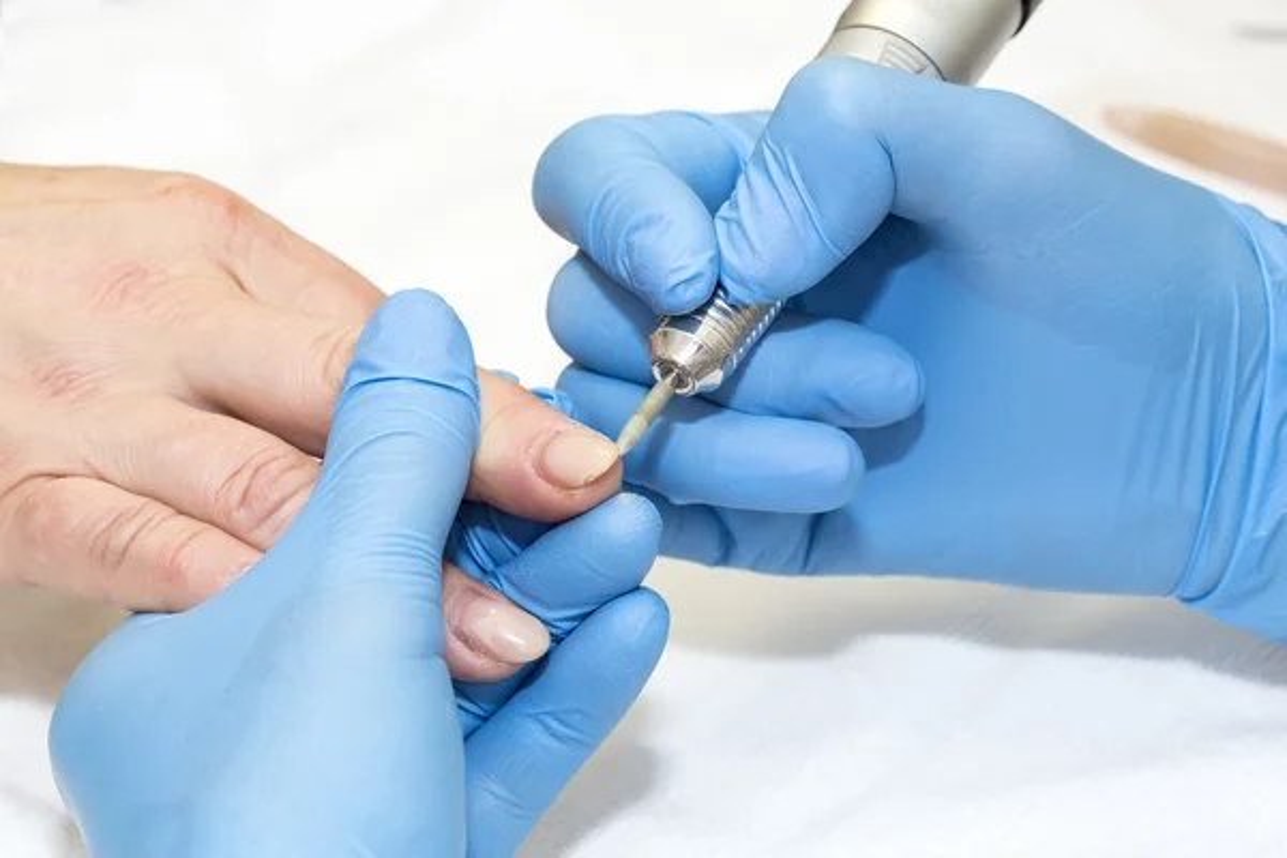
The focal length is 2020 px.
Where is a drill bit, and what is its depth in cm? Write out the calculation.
Pixel: (648, 412)
Edge pixels: (620, 449), (676, 374)
Apparent span = √((676 − 620)² + (449 − 374)²) = 94 px
Real span ≈ 1.5 cm
Depth = focal length × real span / apparent span = 2020 × 1.5 / 94 = 32.2 cm
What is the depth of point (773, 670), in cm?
36.9
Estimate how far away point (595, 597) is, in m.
0.322
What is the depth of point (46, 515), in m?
0.341
